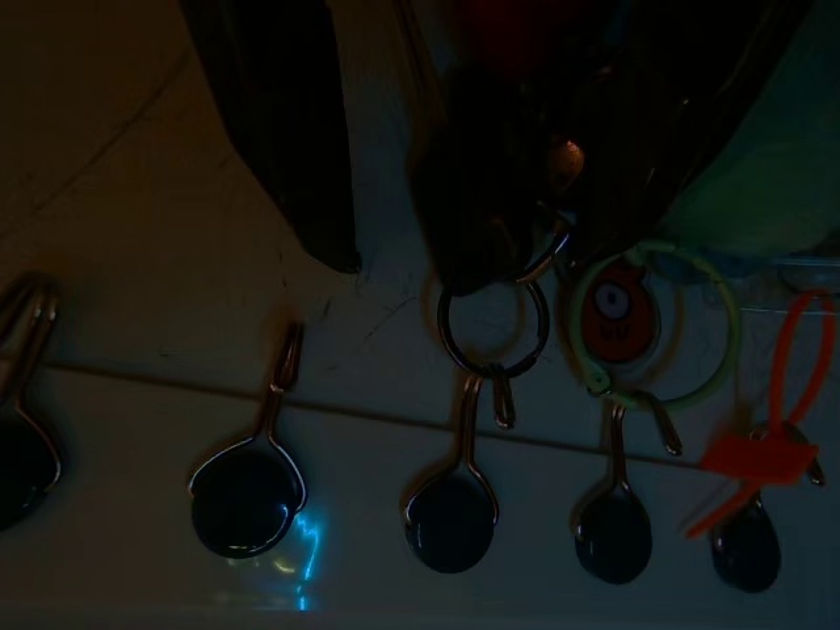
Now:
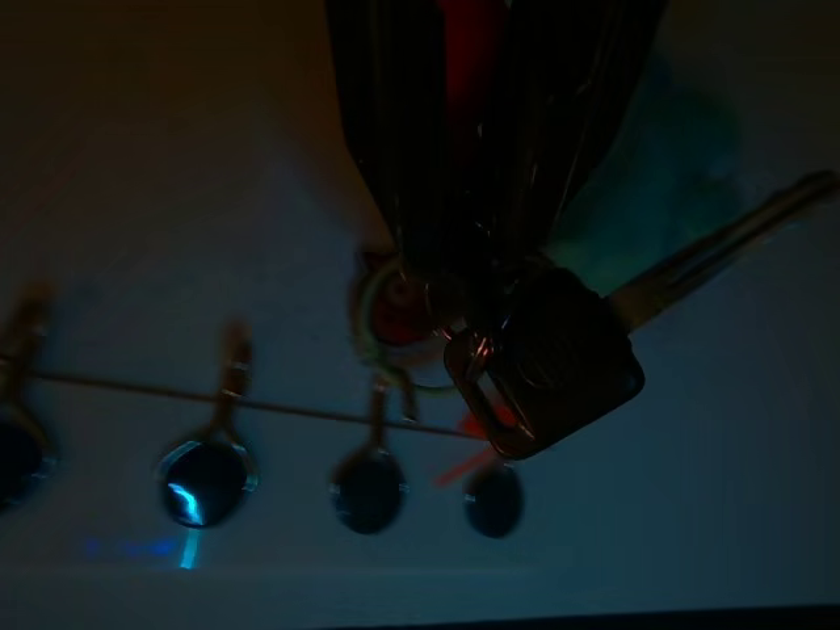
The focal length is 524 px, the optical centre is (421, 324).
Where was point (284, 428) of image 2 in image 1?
[519, 457]
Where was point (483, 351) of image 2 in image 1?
moved
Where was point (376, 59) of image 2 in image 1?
on the gripper
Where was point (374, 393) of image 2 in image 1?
[611, 421]
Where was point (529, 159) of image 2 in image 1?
on the gripper
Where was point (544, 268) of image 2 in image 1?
on the gripper
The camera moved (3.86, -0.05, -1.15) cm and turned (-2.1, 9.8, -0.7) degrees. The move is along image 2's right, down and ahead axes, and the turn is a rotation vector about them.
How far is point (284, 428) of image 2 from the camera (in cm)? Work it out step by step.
In image 1: (519, 457)
Lens distortion: small
Corrected for the turn = (519, 457) rotated by (2.1, -9.8, 0.7) degrees = (426, 435)
Disparity in x = 426 − 284 = 142 px
Pixels from centre = 426 − 421 = 5 px
Depth = (focal length × move right − pixels from centre × move ahead) / disparity = (524 × 3.86 − 5 × (-1.15)) / 142 = (2022.64 − (-5.75)) / 142 = 2028.39 / 142 = 14.3 cm
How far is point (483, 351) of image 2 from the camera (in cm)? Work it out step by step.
In image 1: it moved, so can't triangulate
Depth by eye ≈ 9.6 cm
